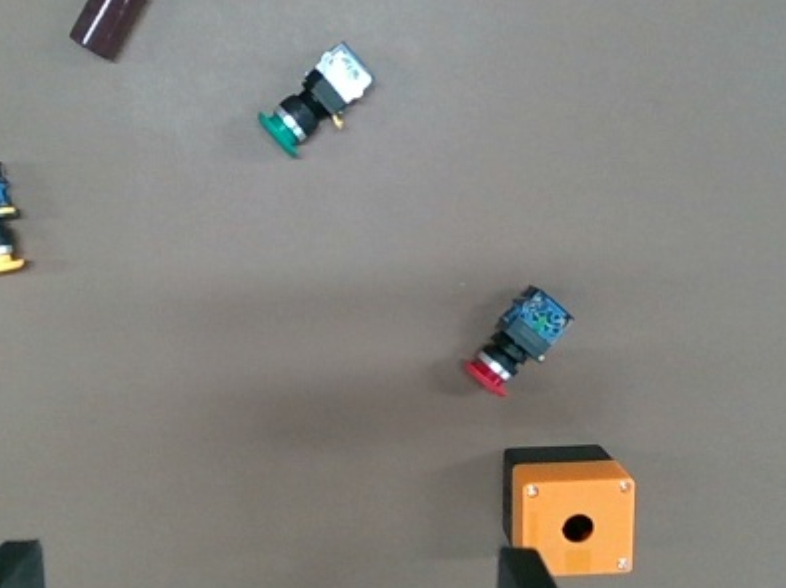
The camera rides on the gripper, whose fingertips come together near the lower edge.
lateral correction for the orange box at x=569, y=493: right
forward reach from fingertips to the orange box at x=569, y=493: 35 cm
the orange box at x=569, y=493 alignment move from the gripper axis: right: 18 cm, then down: 13 cm
